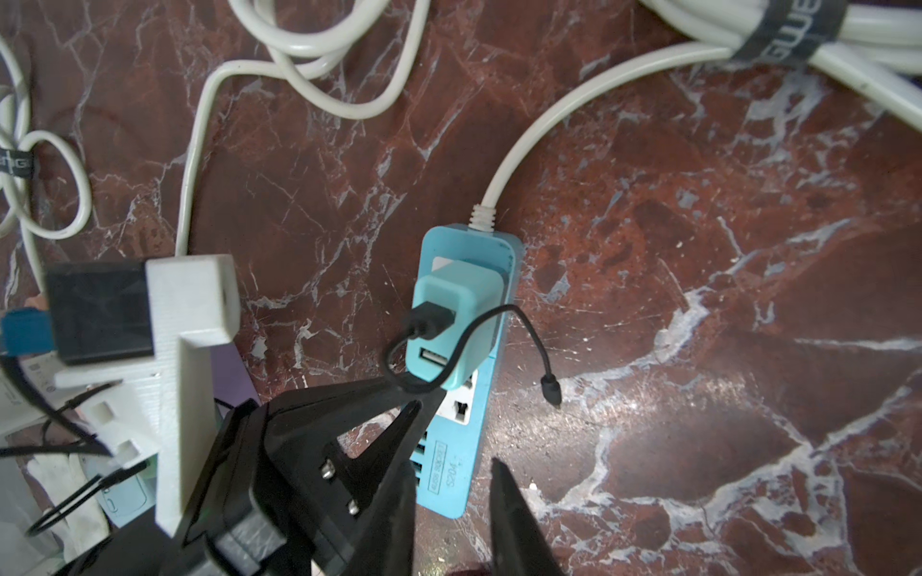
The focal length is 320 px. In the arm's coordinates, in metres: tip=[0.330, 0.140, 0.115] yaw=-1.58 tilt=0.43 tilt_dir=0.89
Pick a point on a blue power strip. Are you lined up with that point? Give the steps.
Blue power strip: pixel (443, 459)
Where the gripper would land: (512, 344)
Gap right in the picture ≈ -0.033 m
Gap up in the picture ≈ -0.059 m
Picture right, in the arm's axes = (cos(yaw), sin(yaw)) = (cos(-1.58), sin(-1.58)) = (-0.009, -1.000)
Picture up, in the arm's axes = (-sin(yaw), cos(yaw)) = (1.000, -0.009)
Move = gap right × picture right + gap up × picture up = -0.033 × (-0.009, -1.000) + (-0.059) × (1.000, -0.009) = (-0.059, 0.034) m
New position = tip + move = (0.330, 0.140) + (-0.059, 0.034) = (0.271, 0.174) m
Distance to move = √((-0.059)² + 0.034²) = 0.068 m
Lined up (within 0.02 m)? 0.068 ≥ 0.02, so no
